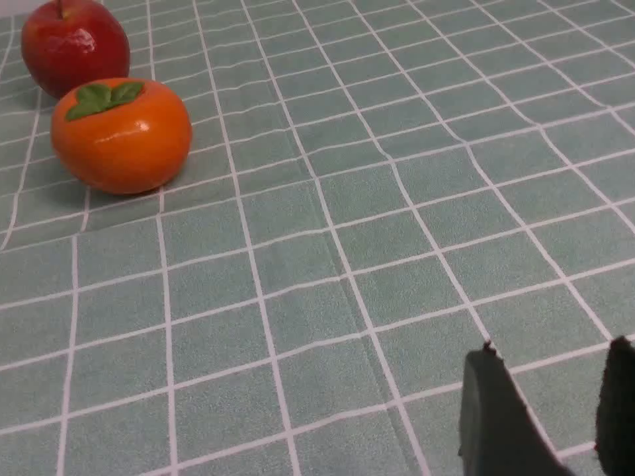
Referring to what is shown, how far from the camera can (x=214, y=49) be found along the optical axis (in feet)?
1.79

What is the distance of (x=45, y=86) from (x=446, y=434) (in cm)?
40.5

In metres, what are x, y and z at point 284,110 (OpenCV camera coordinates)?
(-0.024, -0.095, 0.446)

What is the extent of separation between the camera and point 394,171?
0.37 m

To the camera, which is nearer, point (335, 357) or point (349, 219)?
point (335, 357)

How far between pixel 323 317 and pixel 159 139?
6.18 inches

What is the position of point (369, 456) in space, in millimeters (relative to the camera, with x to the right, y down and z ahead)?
(20, 84, 230)

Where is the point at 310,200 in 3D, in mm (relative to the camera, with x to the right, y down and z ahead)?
(-4, -22, 356)

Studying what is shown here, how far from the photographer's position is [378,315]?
0.929 ft

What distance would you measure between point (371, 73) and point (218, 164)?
0.15 meters

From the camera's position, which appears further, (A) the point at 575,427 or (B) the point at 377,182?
(B) the point at 377,182

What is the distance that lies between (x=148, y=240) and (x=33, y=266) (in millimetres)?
66

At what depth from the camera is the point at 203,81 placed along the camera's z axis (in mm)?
501

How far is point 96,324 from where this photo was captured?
305 mm

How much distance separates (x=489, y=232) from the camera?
12.37 inches

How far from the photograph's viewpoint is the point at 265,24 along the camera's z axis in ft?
1.88

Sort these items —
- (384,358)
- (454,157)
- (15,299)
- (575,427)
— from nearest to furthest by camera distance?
(575,427) → (384,358) → (15,299) → (454,157)

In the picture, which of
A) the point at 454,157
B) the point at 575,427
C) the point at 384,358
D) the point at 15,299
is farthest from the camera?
the point at 454,157

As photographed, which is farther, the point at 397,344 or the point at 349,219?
the point at 349,219

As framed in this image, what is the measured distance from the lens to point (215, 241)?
338 millimetres

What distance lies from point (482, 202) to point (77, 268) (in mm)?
228

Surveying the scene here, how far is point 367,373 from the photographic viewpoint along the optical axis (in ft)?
0.85

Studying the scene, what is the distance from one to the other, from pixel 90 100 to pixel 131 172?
0.05 meters
